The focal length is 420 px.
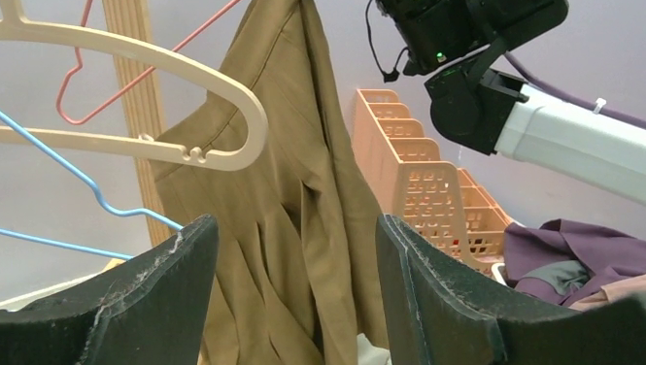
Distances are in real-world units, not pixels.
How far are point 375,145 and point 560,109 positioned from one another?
0.388 metres

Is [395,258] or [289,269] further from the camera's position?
[289,269]

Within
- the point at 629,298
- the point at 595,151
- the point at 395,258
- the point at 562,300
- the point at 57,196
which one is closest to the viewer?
the point at 629,298

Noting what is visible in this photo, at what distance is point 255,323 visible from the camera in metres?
0.480

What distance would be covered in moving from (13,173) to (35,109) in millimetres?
108

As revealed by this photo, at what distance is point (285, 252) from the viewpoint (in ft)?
1.491

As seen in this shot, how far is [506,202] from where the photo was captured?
1.025 meters

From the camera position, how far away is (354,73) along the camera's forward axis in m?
0.831

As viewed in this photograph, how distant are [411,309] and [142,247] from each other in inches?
30.57

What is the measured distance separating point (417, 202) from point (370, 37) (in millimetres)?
350

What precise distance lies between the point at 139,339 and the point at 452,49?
1.131 feet

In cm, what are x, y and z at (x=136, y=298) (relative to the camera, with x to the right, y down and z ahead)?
(-3.5, 2.2, 7.9)

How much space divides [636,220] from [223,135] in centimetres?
78.7

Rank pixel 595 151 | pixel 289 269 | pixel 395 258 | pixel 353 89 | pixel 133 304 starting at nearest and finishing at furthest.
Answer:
1. pixel 133 304
2. pixel 395 258
3. pixel 595 151
4. pixel 289 269
5. pixel 353 89

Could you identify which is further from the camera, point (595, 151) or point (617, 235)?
point (617, 235)

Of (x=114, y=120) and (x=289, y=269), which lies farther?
(x=114, y=120)

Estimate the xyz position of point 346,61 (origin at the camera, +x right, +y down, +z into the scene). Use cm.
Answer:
(4.5, -23.5, 81.1)

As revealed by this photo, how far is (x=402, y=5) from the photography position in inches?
13.61

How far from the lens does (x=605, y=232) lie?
68.3 centimetres

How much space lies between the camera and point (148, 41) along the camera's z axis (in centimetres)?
48.9

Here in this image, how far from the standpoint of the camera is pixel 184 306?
10.7 centimetres

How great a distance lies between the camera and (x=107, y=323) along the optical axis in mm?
67

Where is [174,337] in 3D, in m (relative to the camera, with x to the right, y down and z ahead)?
(-0.035, 0.037, 0.100)
